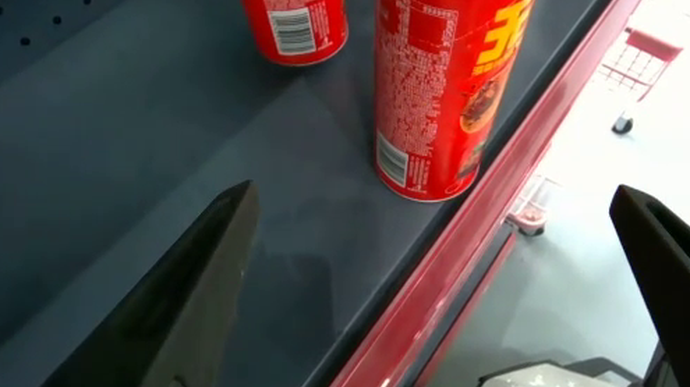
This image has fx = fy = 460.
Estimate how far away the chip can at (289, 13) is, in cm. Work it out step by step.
Physical span ~ 5.8 cm
Edges: (247, 13), (343, 13)
Apparent span = 343 - 247 = 96 px
Distance = focal length * physical span / apparent span = 460 * 5.8 / 96 = 27.8 cm
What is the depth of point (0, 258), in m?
0.251
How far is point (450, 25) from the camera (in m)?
0.176
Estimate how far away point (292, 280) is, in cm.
25.1
